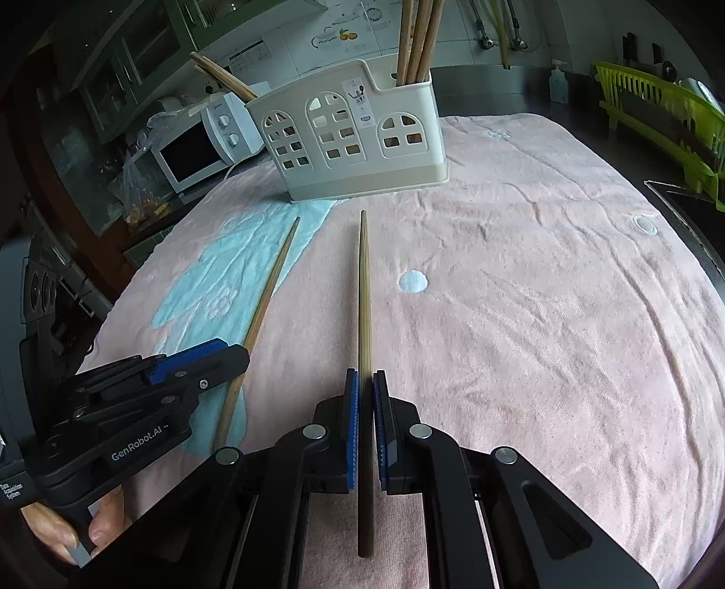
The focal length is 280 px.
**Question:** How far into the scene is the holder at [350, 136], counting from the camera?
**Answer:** around 23.4 centimetres

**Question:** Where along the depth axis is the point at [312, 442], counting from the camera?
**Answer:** around 7.3 centimetres

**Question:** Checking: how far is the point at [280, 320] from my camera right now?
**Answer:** around 19.4 centimetres

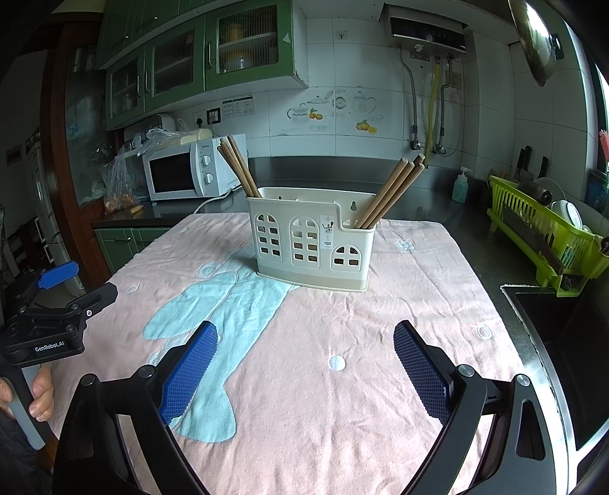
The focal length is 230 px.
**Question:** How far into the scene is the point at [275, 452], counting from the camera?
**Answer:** around 16.6 centimetres

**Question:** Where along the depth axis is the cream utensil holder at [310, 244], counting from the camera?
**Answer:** around 34.3 centimetres

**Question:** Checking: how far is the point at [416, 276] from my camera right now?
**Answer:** around 39.2 centimetres

